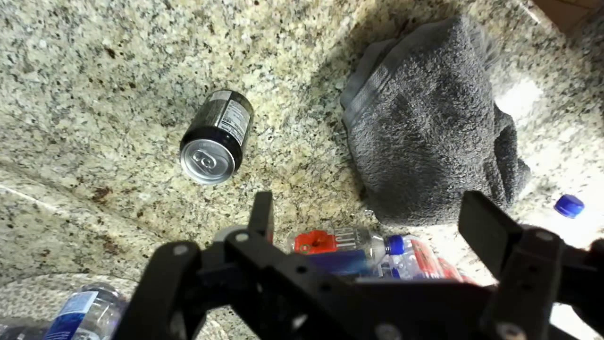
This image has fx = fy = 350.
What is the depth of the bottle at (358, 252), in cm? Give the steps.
Actual span ≈ 16.3 cm
Edge pixels: (296, 252), (402, 252)
Span in the image = 402 − 296 = 106 px
Distance = focal length × actual span ÷ span in the image = 350 × 16.3 ÷ 106 = 53.8 cm
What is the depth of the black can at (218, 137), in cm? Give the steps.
Actual span ≈ 5.9 cm
Edge pixels: (187, 129), (244, 144)
Span in the image = √((244 − 187)² + (144 − 129)²) = 59 px
Distance = focal length × actual span ÷ span in the image = 350 × 5.9 ÷ 59 = 35.0 cm
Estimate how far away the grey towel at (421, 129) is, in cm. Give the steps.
Actual span ≈ 16.8 cm
Edge pixels: (350, 152), (497, 106)
Span in the image = √((497 − 350)² + (152 − 106)²) = 154 px
Distance = focal length × actual span ÷ span in the image = 350 × 16.8 ÷ 154 = 38.2 cm
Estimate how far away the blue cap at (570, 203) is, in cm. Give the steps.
Actual span ≈ 3.3 cm
Edge pixels: (562, 215), (576, 196)
Span in the image = √((576 − 562)² + (215 − 196)²) = 24 px
Distance = focal length × actual span ÷ span in the image = 350 × 3.3 ÷ 24 = 48.1 cm
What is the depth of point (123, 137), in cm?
46.8
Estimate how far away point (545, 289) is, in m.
0.085
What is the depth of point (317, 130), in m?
0.464
